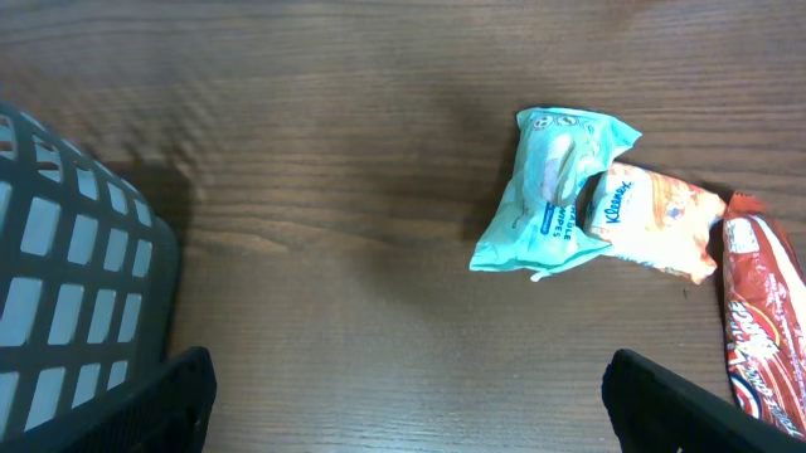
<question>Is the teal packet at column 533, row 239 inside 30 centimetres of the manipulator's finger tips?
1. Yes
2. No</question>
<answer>1</answer>
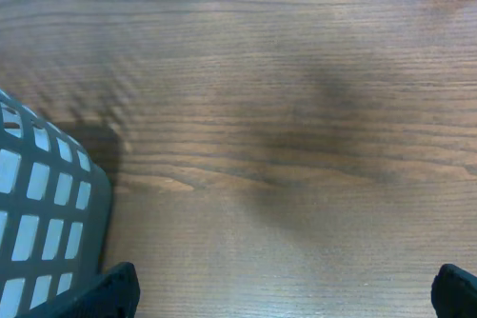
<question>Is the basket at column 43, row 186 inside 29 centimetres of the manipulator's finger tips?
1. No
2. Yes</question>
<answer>2</answer>
